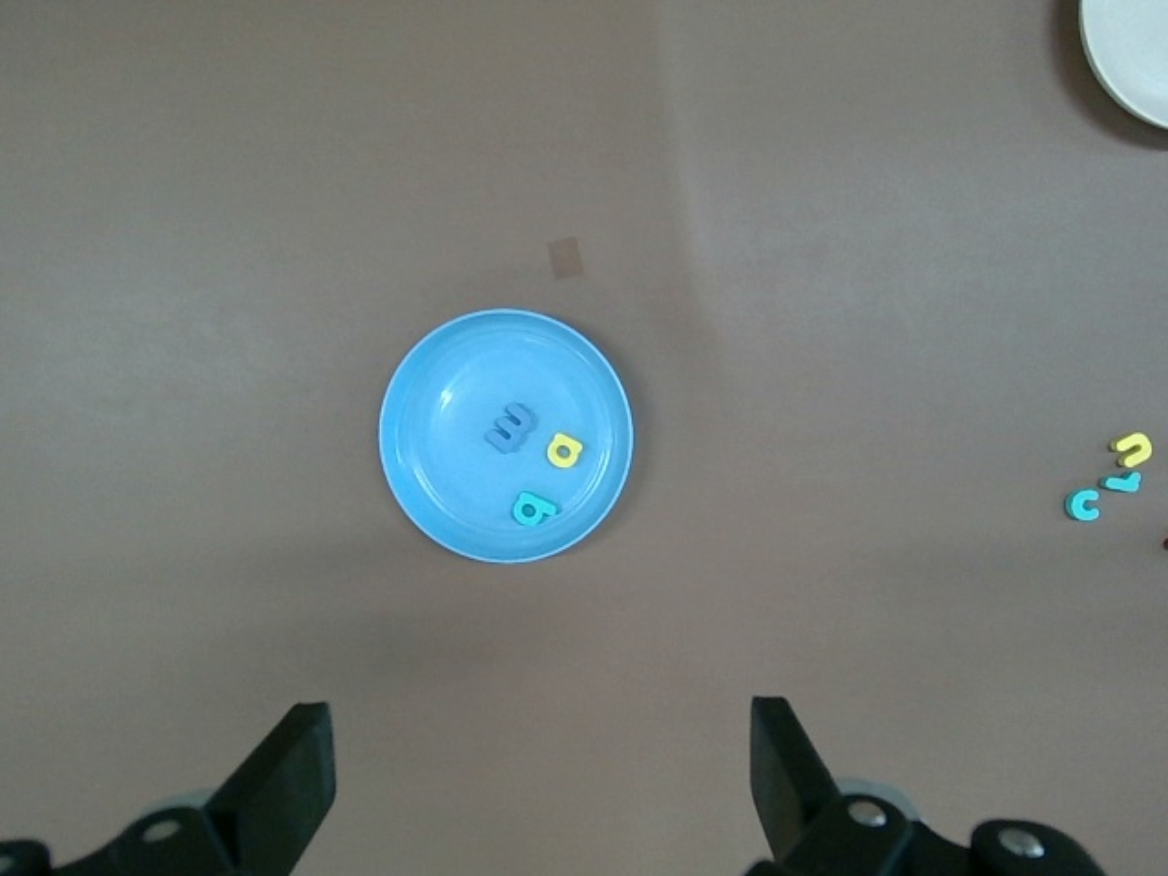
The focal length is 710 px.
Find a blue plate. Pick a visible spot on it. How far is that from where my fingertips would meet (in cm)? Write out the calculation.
Where the fingertips would meet: at (545, 713), depth: about 16.4 cm
Blue plate: at (504, 411), depth: about 56.3 cm
Forward = object depth - fingertip depth = 56.3 - 16.4 = 39.9 cm
Right of the fingertips: about -5.7 cm
Down from the fingertips: about -9.0 cm
Total distance = sqrt(forward^2 + right^2 + down^2) = sqrt(39.9^2 + (-5.7)^2 + (-9.0)^2) = 41.3 cm
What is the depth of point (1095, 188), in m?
0.54
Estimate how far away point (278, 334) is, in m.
0.57
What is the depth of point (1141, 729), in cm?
57.5
